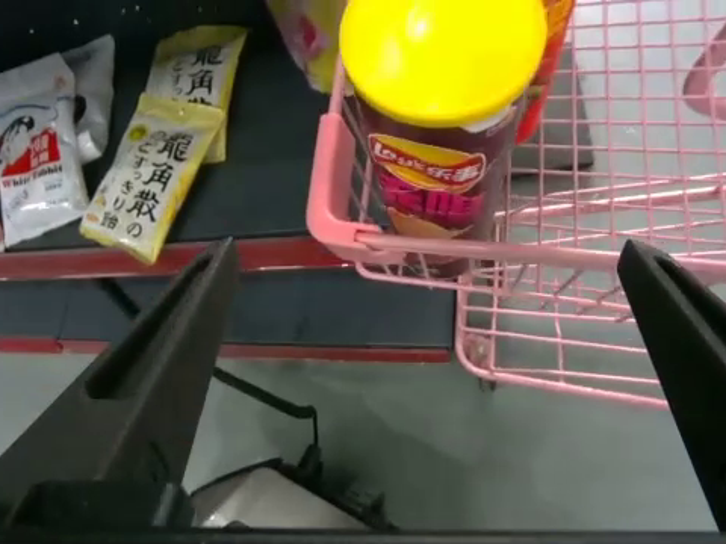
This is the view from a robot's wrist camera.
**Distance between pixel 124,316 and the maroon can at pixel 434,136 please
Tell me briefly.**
Around 41.1 inches, point to point.

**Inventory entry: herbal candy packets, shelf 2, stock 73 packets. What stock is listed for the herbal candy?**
The listed stock is 73 packets.

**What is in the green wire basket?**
The wire basket is pink, not green, and it holds a chip canister with a yellow lid and another item with orange-red packaging behind it.

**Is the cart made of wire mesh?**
Yes, it is wire mesh.

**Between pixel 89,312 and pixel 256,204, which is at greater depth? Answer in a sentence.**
I think pixel 89,312.

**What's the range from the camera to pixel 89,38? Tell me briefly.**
Maybe 26.7 inches.

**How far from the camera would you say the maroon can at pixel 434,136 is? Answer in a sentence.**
That's 6.7 inches.

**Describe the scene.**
Two dark gripper fingers frame a view of a pink wire cart beside a dark shelf with red edging. The cart holds a Lay's canister with a yellow lid, and small candy packets lie on the shelf. A pale grey floor is visible below.

